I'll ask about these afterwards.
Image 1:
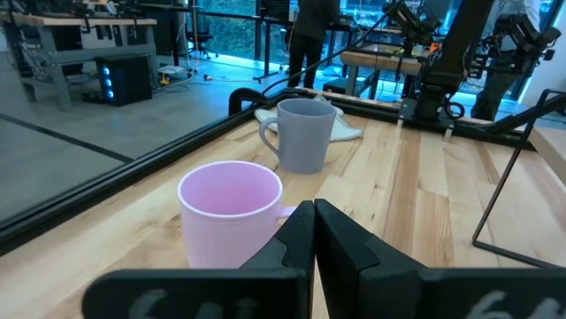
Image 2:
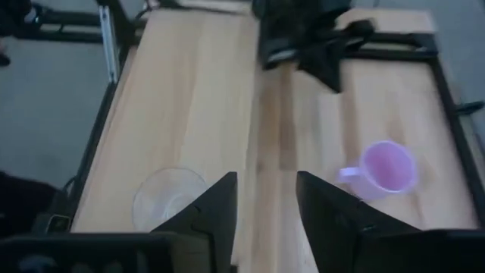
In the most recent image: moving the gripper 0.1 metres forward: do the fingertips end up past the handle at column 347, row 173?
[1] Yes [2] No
[2]

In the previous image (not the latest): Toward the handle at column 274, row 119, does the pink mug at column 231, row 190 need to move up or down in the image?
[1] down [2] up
[2]

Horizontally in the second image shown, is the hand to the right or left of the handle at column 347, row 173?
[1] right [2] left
[2]

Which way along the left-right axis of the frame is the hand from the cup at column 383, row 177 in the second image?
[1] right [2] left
[2]

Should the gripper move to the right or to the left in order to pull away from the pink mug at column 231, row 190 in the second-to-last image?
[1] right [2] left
[1]

